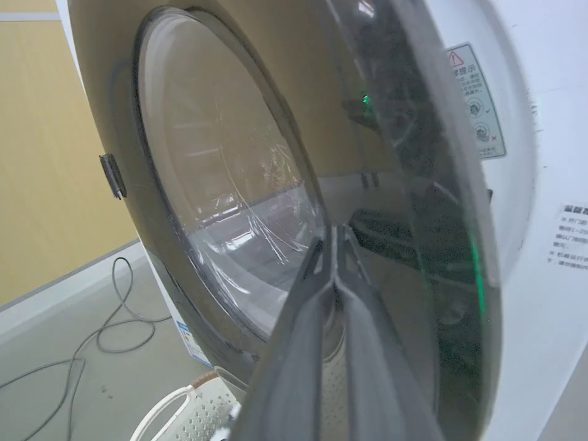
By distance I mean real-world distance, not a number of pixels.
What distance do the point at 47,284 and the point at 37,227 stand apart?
0.183 metres

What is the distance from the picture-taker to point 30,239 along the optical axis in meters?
0.920

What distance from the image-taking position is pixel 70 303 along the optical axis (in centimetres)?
96.0

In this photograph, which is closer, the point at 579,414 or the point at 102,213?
the point at 579,414

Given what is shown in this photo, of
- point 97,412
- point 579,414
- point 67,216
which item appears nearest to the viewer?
point 579,414

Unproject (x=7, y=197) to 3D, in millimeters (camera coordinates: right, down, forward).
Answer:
(-757, -62, 853)

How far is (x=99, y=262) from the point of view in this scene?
3.587 feet

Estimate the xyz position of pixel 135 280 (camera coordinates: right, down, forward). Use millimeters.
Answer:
(-503, 191, 1021)

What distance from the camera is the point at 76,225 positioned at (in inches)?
39.84

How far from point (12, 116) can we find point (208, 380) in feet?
2.787

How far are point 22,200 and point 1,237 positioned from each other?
4.39 inches

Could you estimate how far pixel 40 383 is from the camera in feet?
2.332

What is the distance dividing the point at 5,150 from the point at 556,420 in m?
1.370

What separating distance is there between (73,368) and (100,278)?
1.266 ft

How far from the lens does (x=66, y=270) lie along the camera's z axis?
40.00 inches

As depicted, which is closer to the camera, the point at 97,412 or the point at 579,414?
the point at 579,414

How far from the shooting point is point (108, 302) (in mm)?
943

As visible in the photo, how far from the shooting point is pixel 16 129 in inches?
32.88

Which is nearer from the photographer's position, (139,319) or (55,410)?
(55,410)

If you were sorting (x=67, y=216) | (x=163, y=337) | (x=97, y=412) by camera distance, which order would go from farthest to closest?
(x=67, y=216) > (x=163, y=337) > (x=97, y=412)

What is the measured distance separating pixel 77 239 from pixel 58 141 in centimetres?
30.3

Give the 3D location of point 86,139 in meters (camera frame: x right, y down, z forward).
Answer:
(-0.631, -0.249, 0.977)

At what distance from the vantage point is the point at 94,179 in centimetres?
102.7
